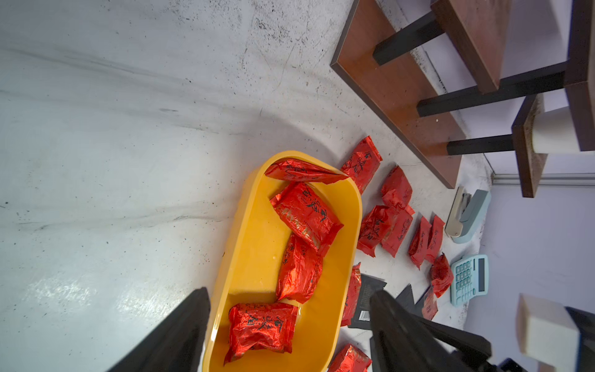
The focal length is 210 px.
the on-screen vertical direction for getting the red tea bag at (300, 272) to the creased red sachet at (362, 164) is up
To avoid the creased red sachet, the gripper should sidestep left.
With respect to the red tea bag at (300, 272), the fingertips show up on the left side of the frame.
